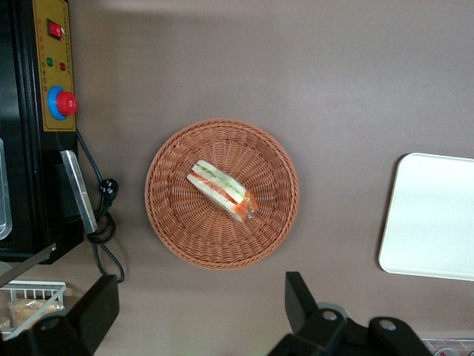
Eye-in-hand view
By how much, and which way, is the basket at (193, 228) off to the side of the gripper? Left: 8.0 centimetres.
How far forward of the tool tip is the basket at (193, 228), along the tool axis? 42.3 centimetres.
